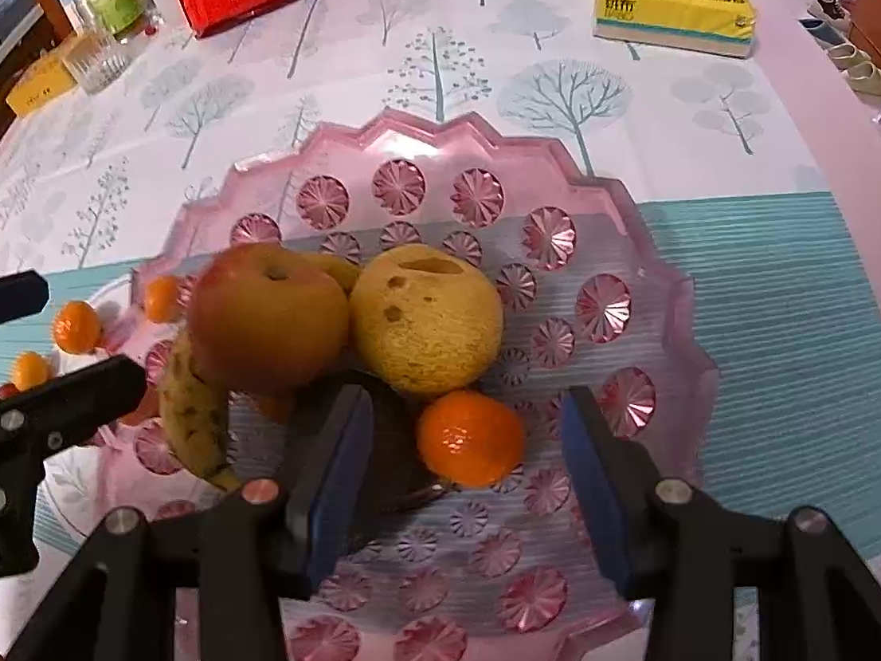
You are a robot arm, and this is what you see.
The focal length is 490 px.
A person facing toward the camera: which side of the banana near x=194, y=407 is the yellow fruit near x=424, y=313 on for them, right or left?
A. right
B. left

B.

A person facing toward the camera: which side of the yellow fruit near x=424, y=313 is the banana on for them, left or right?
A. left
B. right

B.

